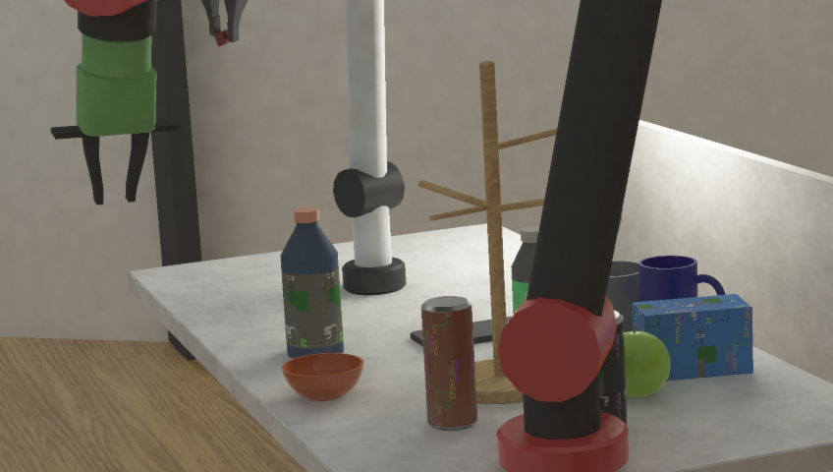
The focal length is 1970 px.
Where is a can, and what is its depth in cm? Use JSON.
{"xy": [449, 363], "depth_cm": 203.7}
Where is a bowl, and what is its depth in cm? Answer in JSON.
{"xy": [323, 375], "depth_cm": 223.3}
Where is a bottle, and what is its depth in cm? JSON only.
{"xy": [310, 289], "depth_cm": 232.5}
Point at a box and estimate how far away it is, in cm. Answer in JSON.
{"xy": [700, 333], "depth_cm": 217.9}
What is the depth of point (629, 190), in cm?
301.4
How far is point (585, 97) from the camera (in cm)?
182.1
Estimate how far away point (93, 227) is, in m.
5.507
